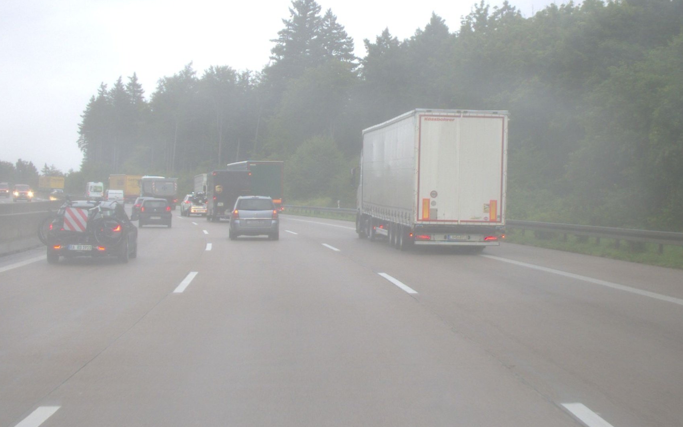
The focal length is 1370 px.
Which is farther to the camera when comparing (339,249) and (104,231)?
(339,249)

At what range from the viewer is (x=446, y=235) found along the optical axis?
3674 centimetres

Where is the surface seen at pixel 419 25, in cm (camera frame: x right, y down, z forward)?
(207, -496, 3641)

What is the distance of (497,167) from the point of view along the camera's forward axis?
120 ft

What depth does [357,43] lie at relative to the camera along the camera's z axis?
36.4 m

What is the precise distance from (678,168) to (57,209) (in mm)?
24210

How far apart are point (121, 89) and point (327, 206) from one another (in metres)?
9.45

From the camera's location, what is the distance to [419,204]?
120 ft

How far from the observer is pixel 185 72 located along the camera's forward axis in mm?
28646

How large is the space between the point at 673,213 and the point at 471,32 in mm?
12003

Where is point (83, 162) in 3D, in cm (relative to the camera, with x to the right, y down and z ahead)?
(-535, -105, 2848)

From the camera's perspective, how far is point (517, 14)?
36.3 metres

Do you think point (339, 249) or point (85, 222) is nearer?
point (85, 222)

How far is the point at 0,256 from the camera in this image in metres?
28.2

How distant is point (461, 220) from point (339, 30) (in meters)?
5.99

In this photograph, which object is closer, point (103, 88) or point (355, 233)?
point (103, 88)

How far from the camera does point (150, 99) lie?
93.6ft

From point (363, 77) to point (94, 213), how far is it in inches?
419

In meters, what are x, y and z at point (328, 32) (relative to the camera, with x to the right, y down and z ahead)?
(-0.34, -4.75, 36.22)

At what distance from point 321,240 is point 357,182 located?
1.82 m

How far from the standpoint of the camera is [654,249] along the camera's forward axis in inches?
1442
